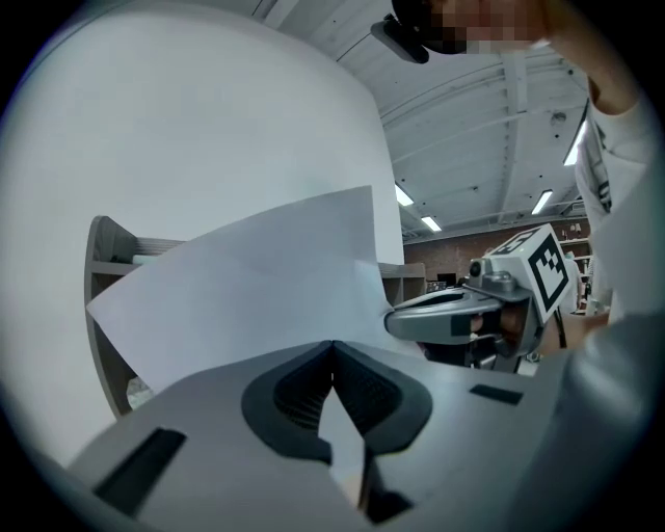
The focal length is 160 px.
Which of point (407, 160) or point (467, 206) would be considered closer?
point (407, 160)

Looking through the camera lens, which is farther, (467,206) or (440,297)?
(467,206)

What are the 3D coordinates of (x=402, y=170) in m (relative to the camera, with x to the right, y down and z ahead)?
(1.099, -1.471, 2.119)

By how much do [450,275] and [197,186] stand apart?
209.18 inches

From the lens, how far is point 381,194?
707 mm

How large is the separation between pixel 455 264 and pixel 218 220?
18.102 feet

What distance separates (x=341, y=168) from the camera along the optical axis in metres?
0.53

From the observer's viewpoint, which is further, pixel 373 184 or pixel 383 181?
pixel 383 181

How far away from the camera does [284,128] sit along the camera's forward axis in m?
0.38

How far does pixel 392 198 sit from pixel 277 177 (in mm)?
638

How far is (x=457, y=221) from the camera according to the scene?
12.530 ft

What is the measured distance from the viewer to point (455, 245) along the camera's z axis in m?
4.08

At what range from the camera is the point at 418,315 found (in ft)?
0.40

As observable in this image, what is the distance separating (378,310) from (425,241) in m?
5.52

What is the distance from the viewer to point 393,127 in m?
1.36

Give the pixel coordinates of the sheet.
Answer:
(250, 302)

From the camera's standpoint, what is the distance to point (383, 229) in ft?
2.22

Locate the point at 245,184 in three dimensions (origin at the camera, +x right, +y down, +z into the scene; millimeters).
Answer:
(-197, -184, 309)
